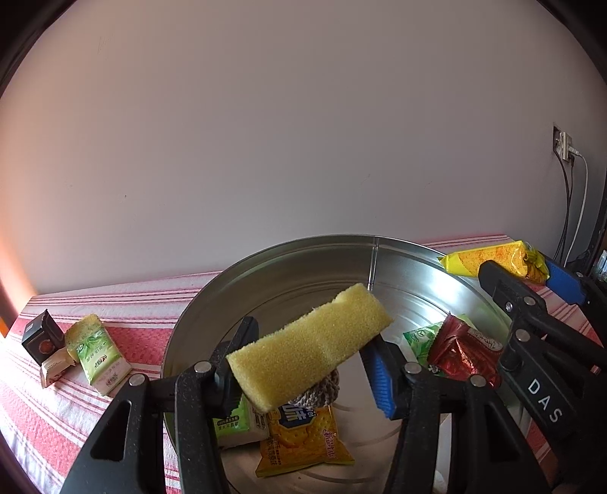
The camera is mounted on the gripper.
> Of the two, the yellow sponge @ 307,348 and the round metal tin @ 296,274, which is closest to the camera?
The yellow sponge.
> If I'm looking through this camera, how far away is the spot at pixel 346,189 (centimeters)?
About 28.7cm from the camera.
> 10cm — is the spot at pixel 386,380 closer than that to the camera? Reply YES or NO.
YES
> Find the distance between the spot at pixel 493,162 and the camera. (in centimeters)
28.6cm.
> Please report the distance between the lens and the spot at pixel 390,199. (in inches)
11.9in from the camera.
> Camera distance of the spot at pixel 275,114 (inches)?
8.9in or so.
